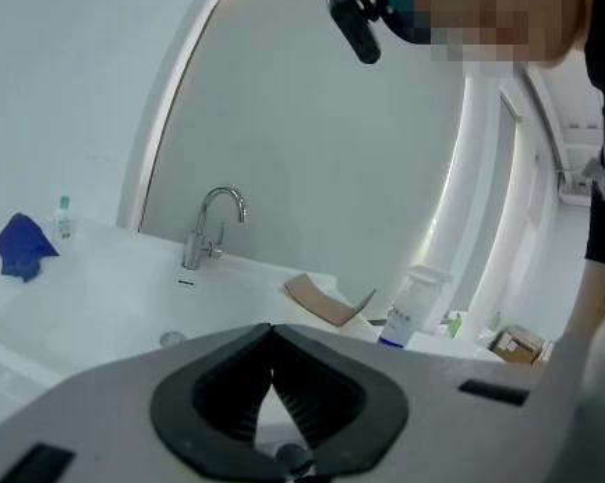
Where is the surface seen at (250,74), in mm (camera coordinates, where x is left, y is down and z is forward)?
(184, -648, 650)

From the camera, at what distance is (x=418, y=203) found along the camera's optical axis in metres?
1.186

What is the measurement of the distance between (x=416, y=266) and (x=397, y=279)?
3.261 ft

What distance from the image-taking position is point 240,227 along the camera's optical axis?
0.810m

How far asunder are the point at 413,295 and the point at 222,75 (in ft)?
3.006

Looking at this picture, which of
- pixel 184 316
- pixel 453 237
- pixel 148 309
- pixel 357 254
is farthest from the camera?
pixel 453 237

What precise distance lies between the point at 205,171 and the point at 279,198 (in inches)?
12.23

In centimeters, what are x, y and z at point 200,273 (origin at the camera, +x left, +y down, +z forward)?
(29.0, 9.6, 55.4)

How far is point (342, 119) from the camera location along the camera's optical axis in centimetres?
84.7

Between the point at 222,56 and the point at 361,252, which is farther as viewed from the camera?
the point at 361,252

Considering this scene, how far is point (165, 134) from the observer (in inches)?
23.70

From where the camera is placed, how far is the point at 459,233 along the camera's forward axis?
3.907 feet

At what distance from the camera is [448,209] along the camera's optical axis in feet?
4.160

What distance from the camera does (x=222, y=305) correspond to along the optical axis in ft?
1.664

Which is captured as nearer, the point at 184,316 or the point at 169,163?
the point at 184,316

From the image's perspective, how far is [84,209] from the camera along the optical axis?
433 millimetres

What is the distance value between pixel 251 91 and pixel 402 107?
0.794 m

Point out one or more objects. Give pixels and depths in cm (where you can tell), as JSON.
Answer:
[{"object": "faucet", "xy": [193, 248], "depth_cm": 53.3}, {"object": "blue cloth", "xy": [21, 247]}]
